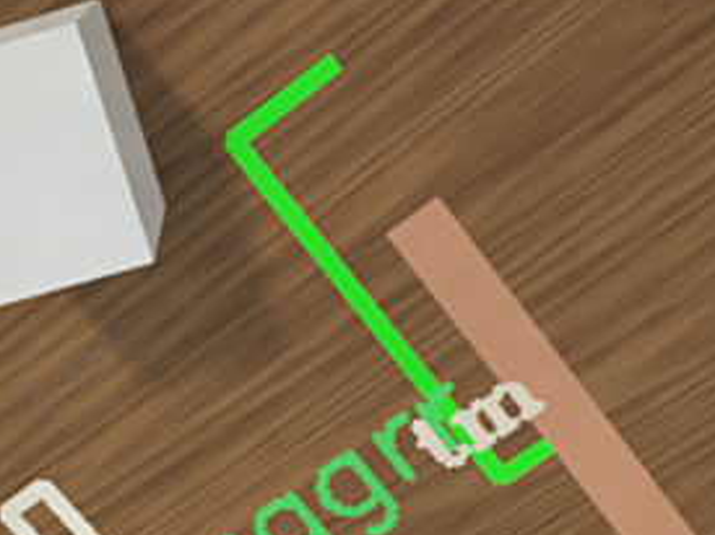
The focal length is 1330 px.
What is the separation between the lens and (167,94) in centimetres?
23.7

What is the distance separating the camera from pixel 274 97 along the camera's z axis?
0.784ft

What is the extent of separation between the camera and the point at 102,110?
0.202 m

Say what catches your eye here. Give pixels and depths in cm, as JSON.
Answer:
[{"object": "block", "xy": [42, 151], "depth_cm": 20.3}]

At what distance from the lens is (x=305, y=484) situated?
0.860ft

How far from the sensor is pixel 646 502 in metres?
0.269

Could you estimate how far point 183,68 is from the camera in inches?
9.30

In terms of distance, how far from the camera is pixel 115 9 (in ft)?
0.761

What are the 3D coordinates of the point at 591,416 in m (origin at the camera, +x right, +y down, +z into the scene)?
(0.045, 0.029, 0.263)

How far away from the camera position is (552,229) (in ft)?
0.823
